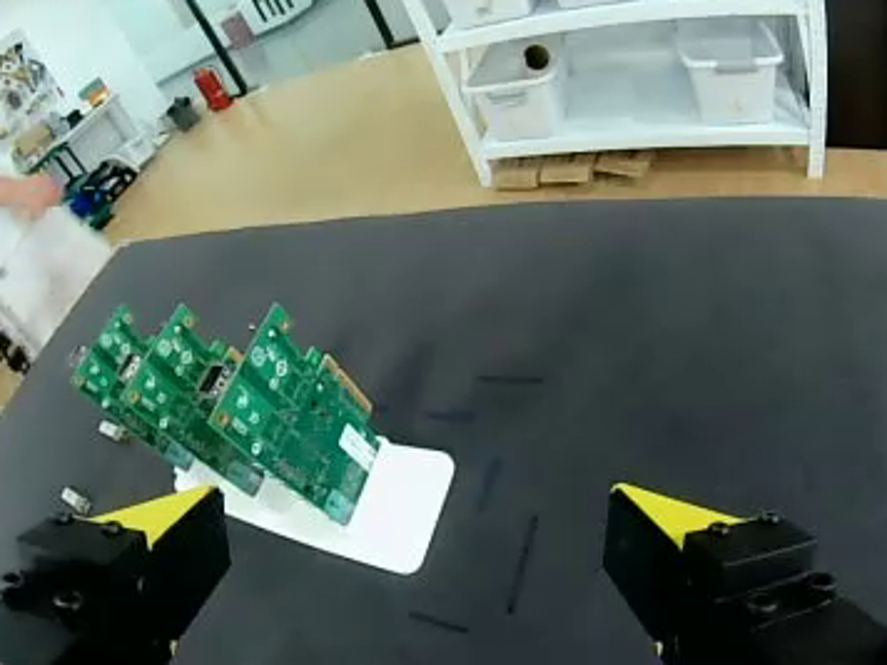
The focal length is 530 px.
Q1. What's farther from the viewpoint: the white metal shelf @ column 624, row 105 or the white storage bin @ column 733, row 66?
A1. white metal shelf

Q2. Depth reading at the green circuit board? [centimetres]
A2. 23.6

